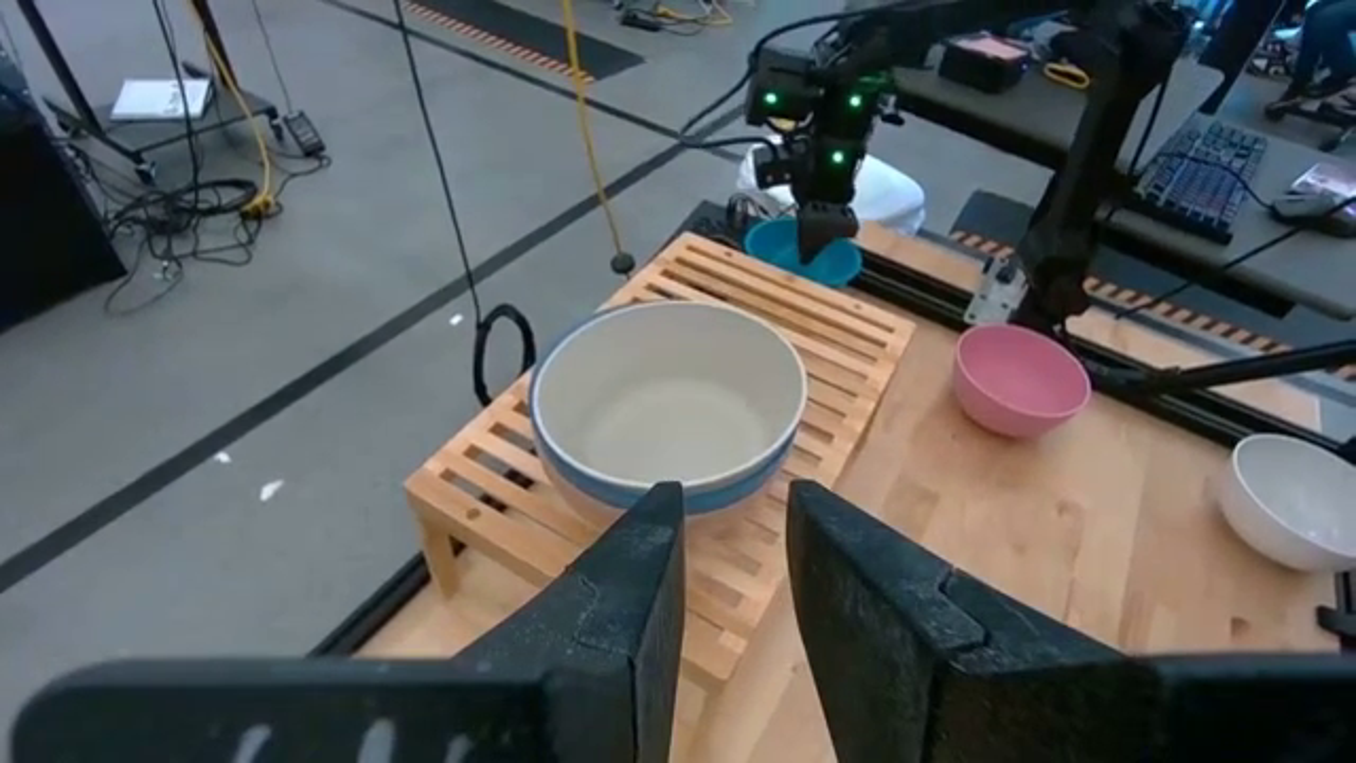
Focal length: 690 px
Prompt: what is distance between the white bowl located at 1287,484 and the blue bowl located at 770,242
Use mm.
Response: Straight line: 641 mm.

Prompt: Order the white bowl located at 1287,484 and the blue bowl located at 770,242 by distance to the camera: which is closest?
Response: The white bowl sits closer.

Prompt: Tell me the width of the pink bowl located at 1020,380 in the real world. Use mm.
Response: It measures about 151 mm.

